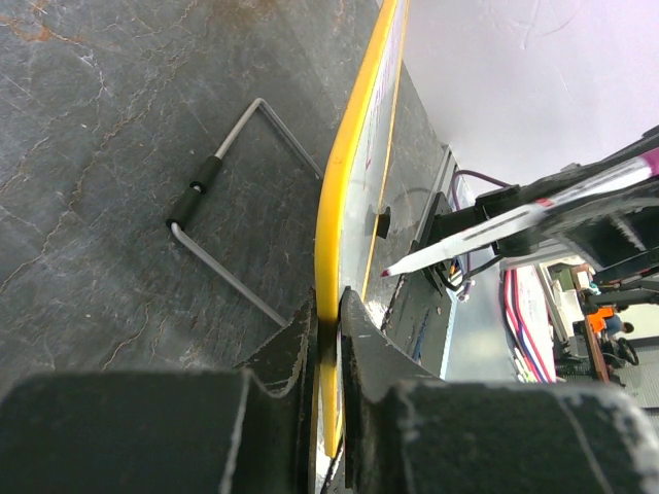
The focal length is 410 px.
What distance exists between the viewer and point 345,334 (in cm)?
10.2

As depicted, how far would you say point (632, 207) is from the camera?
7.11 inches

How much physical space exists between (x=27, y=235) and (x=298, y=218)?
18.5cm

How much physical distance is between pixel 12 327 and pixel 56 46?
13.5cm

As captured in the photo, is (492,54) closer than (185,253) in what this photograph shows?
No

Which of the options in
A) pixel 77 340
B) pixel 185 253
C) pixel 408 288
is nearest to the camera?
pixel 77 340

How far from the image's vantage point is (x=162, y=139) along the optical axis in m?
0.23

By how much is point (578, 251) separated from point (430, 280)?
0.31 meters

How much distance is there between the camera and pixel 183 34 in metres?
0.27

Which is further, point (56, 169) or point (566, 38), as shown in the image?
point (566, 38)

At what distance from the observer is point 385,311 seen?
40.1 centimetres

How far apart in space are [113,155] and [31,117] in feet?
0.12

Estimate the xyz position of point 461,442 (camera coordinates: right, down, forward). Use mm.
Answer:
(10, 15, 31)

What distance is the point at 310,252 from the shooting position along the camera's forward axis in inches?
12.65

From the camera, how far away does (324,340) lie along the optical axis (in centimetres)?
11.9

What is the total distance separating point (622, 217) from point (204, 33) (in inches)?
11.31

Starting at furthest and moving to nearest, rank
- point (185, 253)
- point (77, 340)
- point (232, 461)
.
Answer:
1. point (185, 253)
2. point (77, 340)
3. point (232, 461)

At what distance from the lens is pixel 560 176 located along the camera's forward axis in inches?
7.30

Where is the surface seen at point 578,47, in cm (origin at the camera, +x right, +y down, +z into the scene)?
(39.8, -32.9, 65.7)

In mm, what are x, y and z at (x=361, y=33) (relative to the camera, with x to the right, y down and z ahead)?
(37, -307, 573)

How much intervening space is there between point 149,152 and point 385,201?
30.0cm

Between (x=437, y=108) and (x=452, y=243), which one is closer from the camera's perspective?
(x=452, y=243)

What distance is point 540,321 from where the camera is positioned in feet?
3.34
